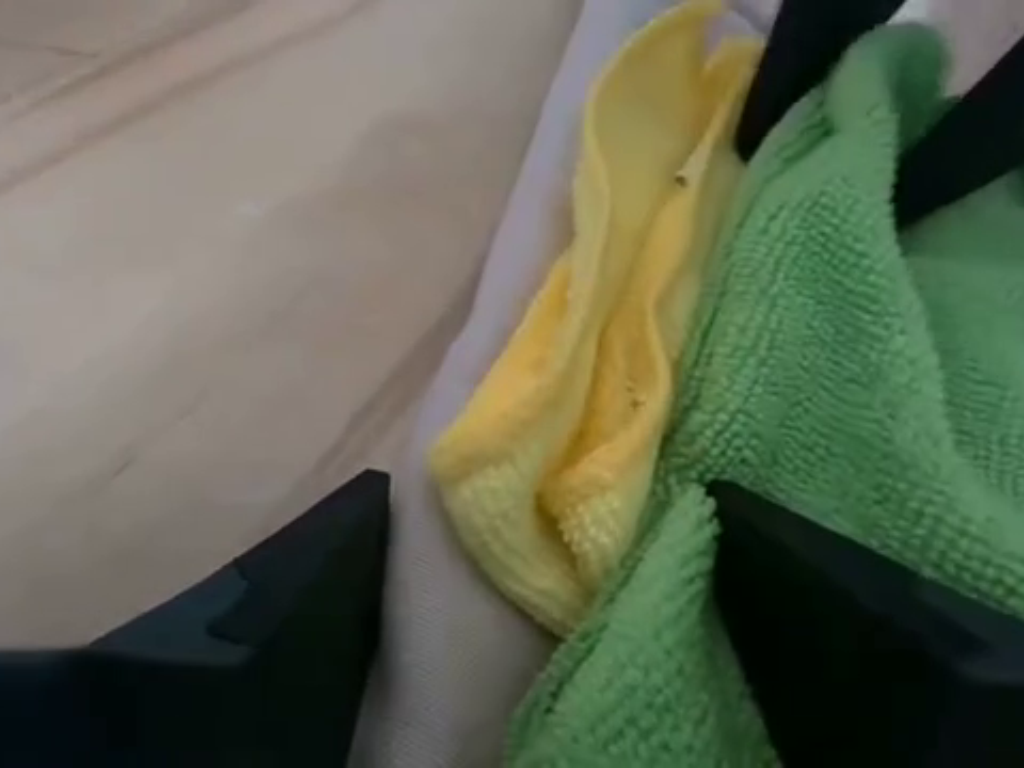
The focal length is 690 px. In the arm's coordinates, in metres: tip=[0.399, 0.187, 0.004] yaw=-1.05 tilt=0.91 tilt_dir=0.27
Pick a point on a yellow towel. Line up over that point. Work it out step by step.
Yellow towel: at (547, 451)
Going straight down, the gripper lands at: (550, 503)
Gap right in the picture ≈ -0.005 m
Gap up in the picture ≈ 0.003 m
Picture right, in the arm's axes = (cos(yaw), sin(yaw)) = (cos(-1.05), sin(-1.05)) = (0.498, -0.867)
Picture up, in the arm's axes = (-sin(yaw), cos(yaw)) = (0.867, 0.498)
Move = gap right × picture right + gap up × picture up = -0.005 × (0.498, -0.867) + 0.003 × (0.867, 0.498) = (0.000, 0.006) m
Target = tip + move = (0.399, 0.187) + (0.000, 0.006) = (0.399, 0.193) m
Length of the move = √(0.000² + 0.006²) = 0.006 m
Already lined up (within 0.02 m)? 0.006 < 0.02, so yes
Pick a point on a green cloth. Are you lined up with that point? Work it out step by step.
Green cloth: at (920, 393)
Going straight down, the gripper lands at: (550, 503)
Gap right in the picture ≈ 0.048 m
Gap up in the picture ≈ 0.012 m
Picture right, in the arm's axes = (cos(yaw), sin(yaw)) = (cos(-1.05), sin(-1.05)) = (0.498, -0.867)
Picture up, in the arm's axes = (-sin(yaw), cos(yaw)) = (0.867, 0.498)
Move = gap right × picture right + gap up × picture up = 0.048 × (0.498, -0.867) + 0.012 × (0.867, 0.498) = (0.034, -0.036) m
Target = tip + move = (0.399, 0.187) + (0.034, -0.036) = (0.433, 0.151) m
Length of the move = √(0.034² + (-0.036)²) = 0.050 m
Lined up (within 0.02 m)? 0.050 ≥ 0.02, so no
